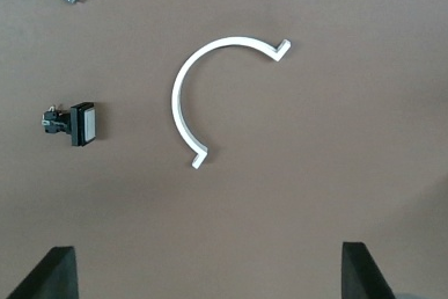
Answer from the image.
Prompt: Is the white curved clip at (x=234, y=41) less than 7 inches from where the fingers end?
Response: No

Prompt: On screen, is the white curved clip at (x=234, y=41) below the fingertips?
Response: No

